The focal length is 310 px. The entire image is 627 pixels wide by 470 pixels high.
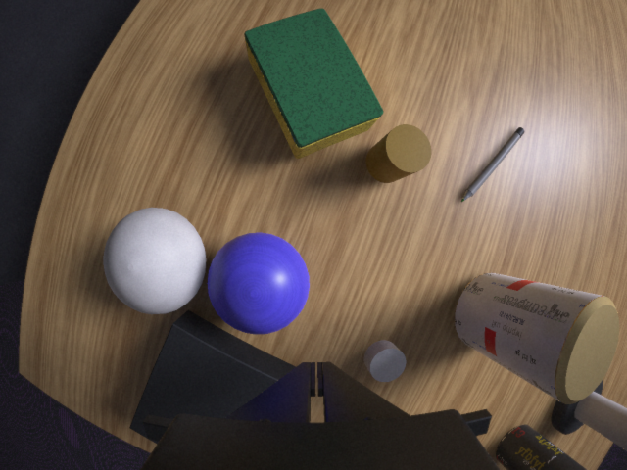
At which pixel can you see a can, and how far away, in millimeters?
(540, 332), 133 millimeters

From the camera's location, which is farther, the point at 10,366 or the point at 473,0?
the point at 10,366

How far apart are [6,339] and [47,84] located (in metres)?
1.217

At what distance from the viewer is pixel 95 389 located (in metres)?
0.202

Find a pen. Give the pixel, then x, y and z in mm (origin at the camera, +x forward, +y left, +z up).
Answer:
(493,164), at (225, -151, 60)

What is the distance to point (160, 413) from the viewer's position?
6.84 inches

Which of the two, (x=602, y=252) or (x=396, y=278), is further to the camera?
(x=602, y=252)

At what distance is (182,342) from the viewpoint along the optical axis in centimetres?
17.5

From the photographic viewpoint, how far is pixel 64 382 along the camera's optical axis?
19.8 cm

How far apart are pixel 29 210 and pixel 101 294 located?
1.102ft

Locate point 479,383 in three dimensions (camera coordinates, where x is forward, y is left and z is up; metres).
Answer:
(0.236, -0.155, -0.138)

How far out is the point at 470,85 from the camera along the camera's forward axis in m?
0.230

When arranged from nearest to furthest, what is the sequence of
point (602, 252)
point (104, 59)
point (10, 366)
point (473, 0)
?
point (104, 59) → point (473, 0) → point (602, 252) → point (10, 366)

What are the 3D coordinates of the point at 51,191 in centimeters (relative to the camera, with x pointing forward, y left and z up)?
(19.5, 22.4, 3.7)

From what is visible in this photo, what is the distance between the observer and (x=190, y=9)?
20.4 cm

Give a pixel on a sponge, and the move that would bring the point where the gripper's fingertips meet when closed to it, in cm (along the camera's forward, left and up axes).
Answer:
[312,81], offset (2.8, 0.2, 16.4)

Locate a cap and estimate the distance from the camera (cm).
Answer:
[384,360], 20.7 cm

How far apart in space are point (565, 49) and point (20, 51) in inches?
27.00

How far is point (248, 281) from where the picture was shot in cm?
15.4

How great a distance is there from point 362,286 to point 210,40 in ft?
0.755

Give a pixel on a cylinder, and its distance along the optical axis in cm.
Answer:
[399, 154], 17.7 cm

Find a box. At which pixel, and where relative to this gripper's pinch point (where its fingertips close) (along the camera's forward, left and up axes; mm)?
(205, 373), offset (26, 71, -21)

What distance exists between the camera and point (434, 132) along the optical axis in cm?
22.6
